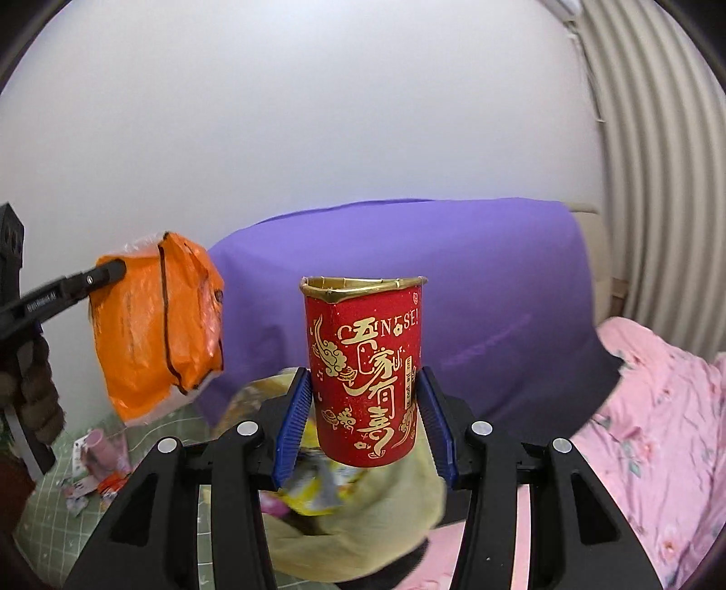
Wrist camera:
(1) Which is the more distant of the spot at [538, 307] and the spot at [174, 416]?
Solution: The spot at [538, 307].
(2) How much is the distance from the spot at [515, 272] to the spot at [365, 178] in cm?
Solution: 34.3 centimetres.
(3) The spot at [259, 168] is it farther from camera than the spot at [532, 412]?
Solution: No.
(4) How far away does the spot at [365, 178] sit from the point where this was shot in cm?
Solution: 45.2 centimetres.
(5) The spot at [515, 272] closer than 30 centimetres to the lens?
Solution: No.
(6) is the spot at [244, 93] closer than 14 centimetres to the camera
Solution: No.
